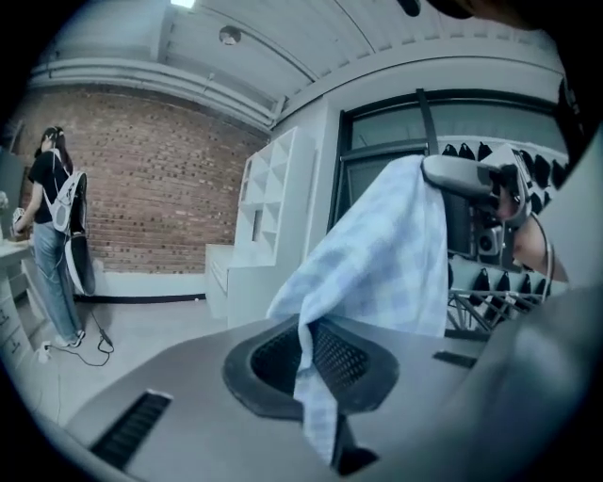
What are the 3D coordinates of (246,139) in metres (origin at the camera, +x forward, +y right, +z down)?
(1.712, -0.868, -1.464)

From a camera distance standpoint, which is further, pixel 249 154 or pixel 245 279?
pixel 249 154

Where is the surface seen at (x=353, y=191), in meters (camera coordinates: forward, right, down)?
(1.449, 0.519, -0.529)

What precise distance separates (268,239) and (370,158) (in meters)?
1.268

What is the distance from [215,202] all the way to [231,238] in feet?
1.722

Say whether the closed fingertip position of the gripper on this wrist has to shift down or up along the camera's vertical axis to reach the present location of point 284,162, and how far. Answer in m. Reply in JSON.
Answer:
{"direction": "up", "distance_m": 0.690}

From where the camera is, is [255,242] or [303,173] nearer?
[303,173]

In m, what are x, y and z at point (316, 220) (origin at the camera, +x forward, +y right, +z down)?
(1.290, 0.093, -0.179)

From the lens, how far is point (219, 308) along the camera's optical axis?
1.284m

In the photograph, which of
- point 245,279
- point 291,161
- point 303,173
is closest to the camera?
point 245,279

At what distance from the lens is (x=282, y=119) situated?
170.1 cm

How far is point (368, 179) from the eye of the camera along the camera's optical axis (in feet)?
4.305

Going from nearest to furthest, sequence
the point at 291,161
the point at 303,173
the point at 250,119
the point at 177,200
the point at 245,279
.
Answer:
the point at 245,279 < the point at 291,161 < the point at 303,173 < the point at 177,200 < the point at 250,119

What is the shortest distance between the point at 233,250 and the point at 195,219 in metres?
0.691

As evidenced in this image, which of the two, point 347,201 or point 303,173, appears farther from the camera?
point 347,201

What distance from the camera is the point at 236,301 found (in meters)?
0.847

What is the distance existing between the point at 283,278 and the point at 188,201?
1.445 metres

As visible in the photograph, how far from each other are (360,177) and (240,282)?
147.5 cm

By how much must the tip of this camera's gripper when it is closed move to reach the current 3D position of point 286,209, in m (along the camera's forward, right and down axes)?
(0.948, -0.154, -0.288)

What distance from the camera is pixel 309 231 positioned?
1256 millimetres

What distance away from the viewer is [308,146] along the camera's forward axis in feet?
3.670

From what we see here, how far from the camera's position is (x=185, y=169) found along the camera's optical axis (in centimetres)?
125.6

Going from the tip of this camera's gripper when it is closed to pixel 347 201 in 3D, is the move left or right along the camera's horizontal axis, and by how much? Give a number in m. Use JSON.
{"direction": "right", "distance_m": 0.445}

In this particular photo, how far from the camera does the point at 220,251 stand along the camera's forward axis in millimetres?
1248

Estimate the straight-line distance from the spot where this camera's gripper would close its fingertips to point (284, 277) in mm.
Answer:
1061

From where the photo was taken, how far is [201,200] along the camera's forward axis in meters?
1.463

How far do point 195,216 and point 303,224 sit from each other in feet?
4.434
